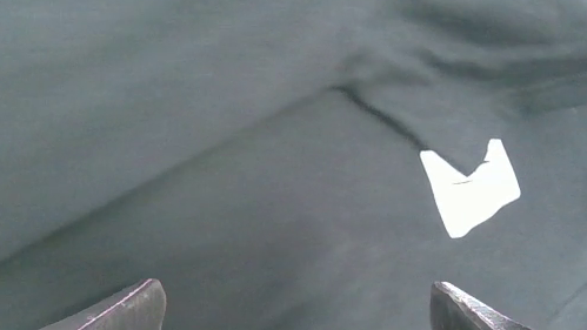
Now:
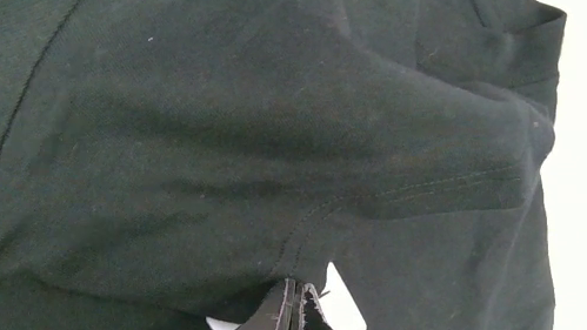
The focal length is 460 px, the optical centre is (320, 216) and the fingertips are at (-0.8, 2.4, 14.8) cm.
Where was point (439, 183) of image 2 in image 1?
[584, 76]
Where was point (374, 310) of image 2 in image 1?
[524, 184]
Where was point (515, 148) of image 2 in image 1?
out of view
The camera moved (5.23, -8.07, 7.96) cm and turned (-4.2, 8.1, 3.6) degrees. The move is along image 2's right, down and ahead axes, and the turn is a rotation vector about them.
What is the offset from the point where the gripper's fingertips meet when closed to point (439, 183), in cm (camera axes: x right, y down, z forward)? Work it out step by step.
Match in image 1: (584, 76)
Lens distortion: small
Without the rotation = (584, 76) rotated by (4.2, -8.1, -3.6) degrees = (499, 35)
Disparity in y = 35 − 183 = -148 px
Pixels from centre = 35 − 216 = -181 px
Depth = (focal length × move down − pixels from centre × move ahead) / disparity = (460 × (-8.07) − (-181) × 7.96) / (-148) = (-3712.2 − (-1440.76)) / (-148) = -2271.44 / (-148) = 15.3 cm
Right of the camera = (x − centre x) × depth / focal length = (439 − 320) × 15.3 / 460 = 4.0 cm
Down from the camera = (y − centre y) × depth / focal length = (183 − 216) × 15.3 / 460 = -1.1 cm
From the fingertips = (right, down, depth) − fingertips = (4.0, -1.1, 15.3) − (-0.8, 2.4, 14.8) = (4.8, -3.5, 0.5) cm
Between the fingers? no
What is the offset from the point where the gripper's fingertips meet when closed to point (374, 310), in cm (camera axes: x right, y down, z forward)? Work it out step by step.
Match in image 1: (524, 184)
Lens distortion: small
Without the rotation = (524, 184) rotated by (4.2, -8.1, -3.6) degrees = (448, 142)
Disparity in y = 142 − 310 = -168 px
Pixels from centre = 142 − 216 = -74 px
Depth = (focal length × move down − pixels from centre × move ahead) / disparity = (460 × (-8.07) − (-74) × 7.96) / (-168) = (-3712.2 − (-589.04)) / (-168) = -3123.16 / (-168) = 18.6 cm
Right of the camera = (x − centre x) × depth / focal length = (374 − 320) × 18.6 / 460 = 2.2 cm
Down from the camera = (y − centre y) × depth / focal length = (310 − 216) × 18.6 / 460 = 3.8 cm
From the fingertips = (right, down, depth) − fingertips = (2.2, 3.8, 18.6) − (-0.8, 2.4, 14.8) = (3.0, 1.4, 3.8) cm
Between the fingers? no
